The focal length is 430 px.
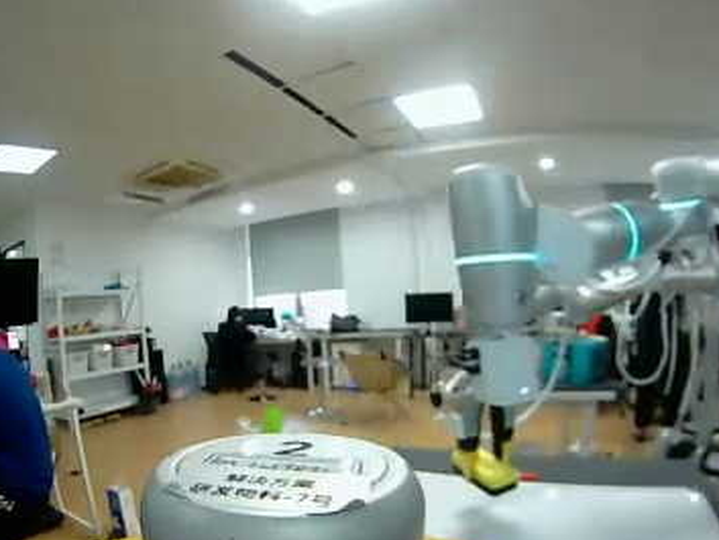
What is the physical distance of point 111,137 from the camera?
117.68 inches

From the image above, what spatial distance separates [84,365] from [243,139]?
9.465ft

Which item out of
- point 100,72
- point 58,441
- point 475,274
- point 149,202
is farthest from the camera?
point 149,202

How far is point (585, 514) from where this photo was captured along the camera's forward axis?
0.50m

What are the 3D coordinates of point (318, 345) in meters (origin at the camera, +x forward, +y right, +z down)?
(5.599, -0.532, 0.990)

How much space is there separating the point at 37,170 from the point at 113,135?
98.6 centimetres

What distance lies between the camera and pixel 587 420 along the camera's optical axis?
1.43 meters

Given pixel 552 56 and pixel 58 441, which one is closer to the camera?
pixel 552 56

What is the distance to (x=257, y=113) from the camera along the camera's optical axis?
3163mm

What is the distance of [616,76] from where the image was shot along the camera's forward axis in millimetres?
2565

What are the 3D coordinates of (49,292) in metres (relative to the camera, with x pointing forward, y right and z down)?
(3.753, -3.265, 0.099)

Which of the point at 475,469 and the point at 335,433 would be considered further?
the point at 335,433

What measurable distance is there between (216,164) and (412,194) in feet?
8.24

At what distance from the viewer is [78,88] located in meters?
2.20

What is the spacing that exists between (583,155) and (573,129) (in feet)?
1.73

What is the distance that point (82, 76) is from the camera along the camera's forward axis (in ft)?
6.88

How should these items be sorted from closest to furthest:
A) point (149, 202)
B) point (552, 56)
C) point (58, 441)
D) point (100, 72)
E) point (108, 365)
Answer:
point (100, 72)
point (552, 56)
point (58, 441)
point (108, 365)
point (149, 202)

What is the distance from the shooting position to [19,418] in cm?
102.5

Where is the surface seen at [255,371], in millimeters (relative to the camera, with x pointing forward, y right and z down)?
(5529, -1382, 1352)

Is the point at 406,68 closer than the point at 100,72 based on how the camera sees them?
No

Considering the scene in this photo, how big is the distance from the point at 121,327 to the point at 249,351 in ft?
5.72

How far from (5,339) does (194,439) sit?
6.738ft

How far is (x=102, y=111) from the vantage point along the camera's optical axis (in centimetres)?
256.7
